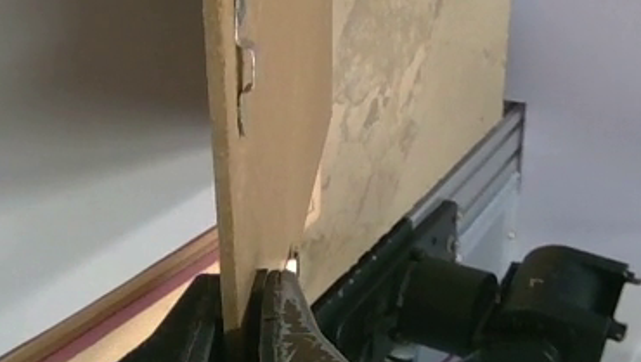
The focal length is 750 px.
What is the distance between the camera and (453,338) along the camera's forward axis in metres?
0.508

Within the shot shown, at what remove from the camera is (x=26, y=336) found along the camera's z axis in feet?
0.840

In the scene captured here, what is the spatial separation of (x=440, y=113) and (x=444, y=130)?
1.9 centimetres

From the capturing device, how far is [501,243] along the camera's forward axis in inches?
31.31

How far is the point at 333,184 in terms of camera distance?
44.7 centimetres

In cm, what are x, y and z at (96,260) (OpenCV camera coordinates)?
(-8.5, 3.0, 27.9)

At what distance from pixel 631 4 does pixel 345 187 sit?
37.0 centimetres

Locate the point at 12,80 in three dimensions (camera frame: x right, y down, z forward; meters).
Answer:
(-0.097, -0.032, 0.230)

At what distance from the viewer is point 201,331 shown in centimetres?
10.7

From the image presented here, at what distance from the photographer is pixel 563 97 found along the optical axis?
735 millimetres

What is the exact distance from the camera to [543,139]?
0.764 meters

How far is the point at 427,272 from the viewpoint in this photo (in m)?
0.523

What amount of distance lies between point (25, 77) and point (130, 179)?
66 millimetres

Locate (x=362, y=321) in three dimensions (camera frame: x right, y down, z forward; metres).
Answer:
(0.027, 0.092, 0.493)

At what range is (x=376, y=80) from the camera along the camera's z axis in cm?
47.0

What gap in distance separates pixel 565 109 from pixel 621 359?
352 millimetres
